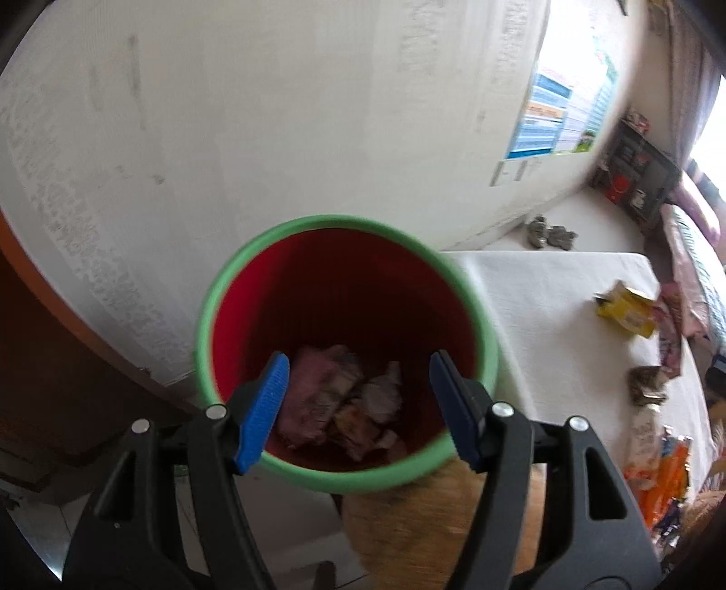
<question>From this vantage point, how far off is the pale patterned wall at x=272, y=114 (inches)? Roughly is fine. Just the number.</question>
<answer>11</answer>
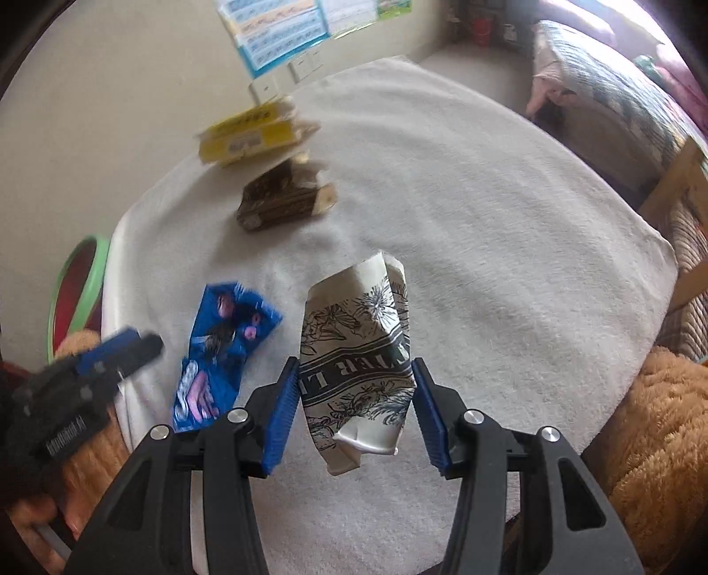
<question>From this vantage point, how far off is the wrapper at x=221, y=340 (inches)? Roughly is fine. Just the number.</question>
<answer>6</answer>
